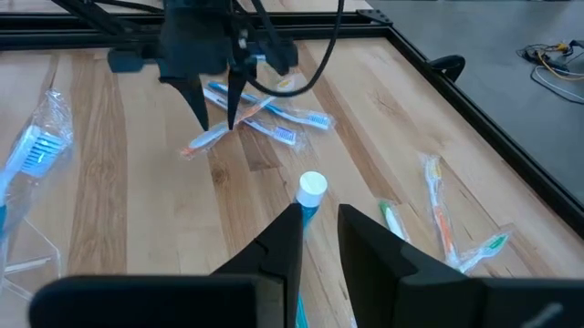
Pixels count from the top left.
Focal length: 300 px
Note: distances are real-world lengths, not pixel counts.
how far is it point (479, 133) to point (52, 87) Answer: Around 24.0 inches, point to point.
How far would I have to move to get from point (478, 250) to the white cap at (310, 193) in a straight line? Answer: Around 8.5 inches, point to point.
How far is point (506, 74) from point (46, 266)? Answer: My estimate is 121.8 inches.
